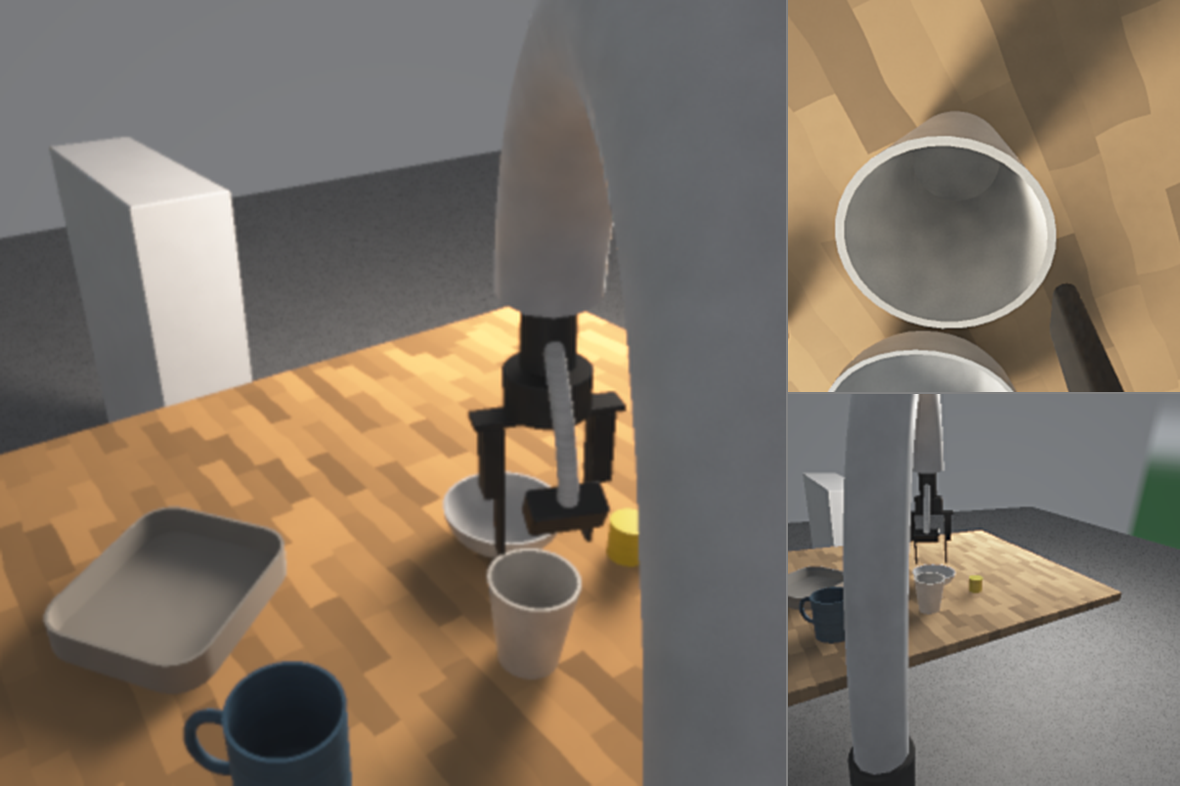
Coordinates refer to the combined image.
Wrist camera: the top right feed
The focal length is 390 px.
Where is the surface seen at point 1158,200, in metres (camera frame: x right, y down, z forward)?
(0.101, 0.002, 0.231)

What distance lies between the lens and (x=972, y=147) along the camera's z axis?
4.81 inches

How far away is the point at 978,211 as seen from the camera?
0.210 m

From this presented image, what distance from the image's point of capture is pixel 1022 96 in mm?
204

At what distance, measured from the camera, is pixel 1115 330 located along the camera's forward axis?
0.273 meters

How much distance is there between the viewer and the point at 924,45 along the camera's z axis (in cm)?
19.2

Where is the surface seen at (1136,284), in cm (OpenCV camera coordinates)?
(9.7, 5.6, 25.7)

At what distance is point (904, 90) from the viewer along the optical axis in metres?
0.201

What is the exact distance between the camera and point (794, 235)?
23.6cm

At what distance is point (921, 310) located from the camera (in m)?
0.154

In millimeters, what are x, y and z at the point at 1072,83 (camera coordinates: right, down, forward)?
(45, -59, 202)

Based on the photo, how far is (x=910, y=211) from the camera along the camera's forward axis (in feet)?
0.641
